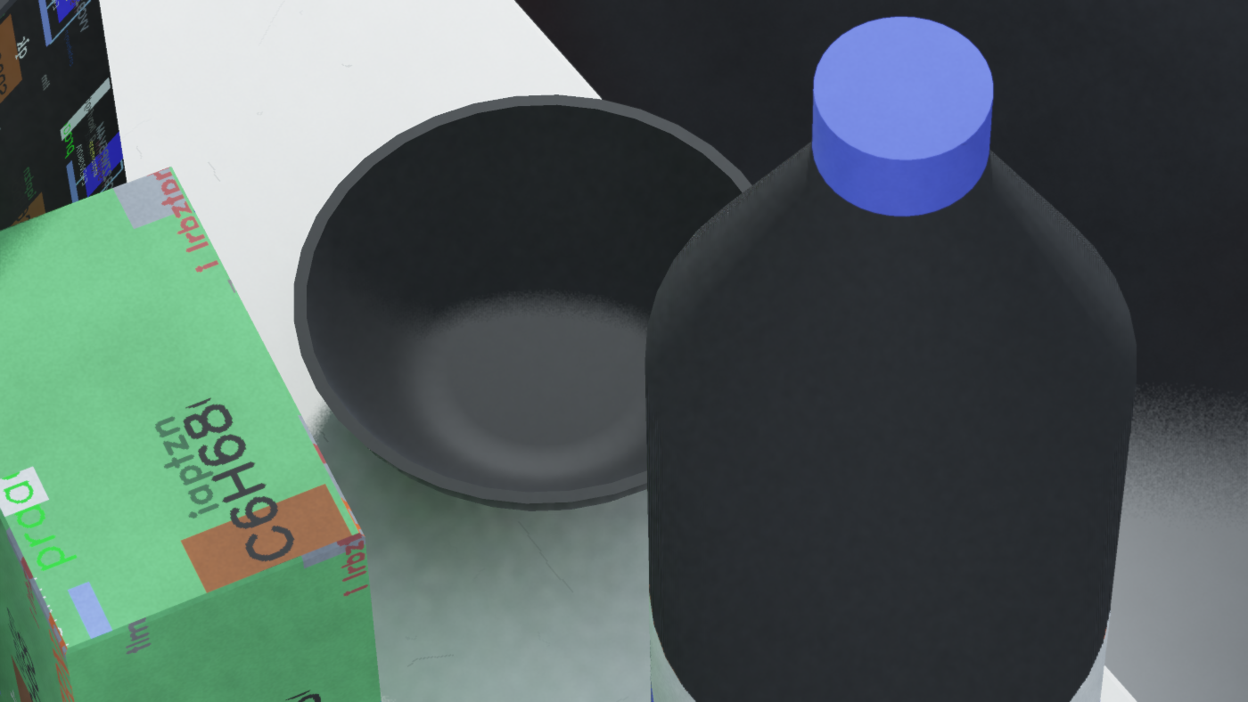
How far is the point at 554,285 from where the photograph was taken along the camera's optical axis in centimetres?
125.6

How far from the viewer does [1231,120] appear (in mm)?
2264

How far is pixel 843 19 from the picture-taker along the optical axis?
7.538 feet

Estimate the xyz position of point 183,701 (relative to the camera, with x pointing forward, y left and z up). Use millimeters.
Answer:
(1031, 84, -67)

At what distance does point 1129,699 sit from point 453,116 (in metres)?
0.21

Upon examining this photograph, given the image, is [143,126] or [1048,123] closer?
[143,126]

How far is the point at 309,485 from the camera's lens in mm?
1020

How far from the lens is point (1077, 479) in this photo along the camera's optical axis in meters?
0.95

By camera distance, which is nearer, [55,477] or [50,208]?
[55,477]

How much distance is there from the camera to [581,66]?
228.5 cm

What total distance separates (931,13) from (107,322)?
1.28 metres

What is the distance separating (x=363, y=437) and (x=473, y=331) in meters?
0.06

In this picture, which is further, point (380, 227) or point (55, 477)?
point (380, 227)

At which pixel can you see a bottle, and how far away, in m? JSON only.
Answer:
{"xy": [887, 412], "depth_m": 0.928}

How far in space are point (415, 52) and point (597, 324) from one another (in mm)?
94

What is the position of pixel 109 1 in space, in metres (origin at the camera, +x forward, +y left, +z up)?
(1.310, 0.125, 0.085)

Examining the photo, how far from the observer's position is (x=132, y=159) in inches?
50.53

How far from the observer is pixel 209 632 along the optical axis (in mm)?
1016
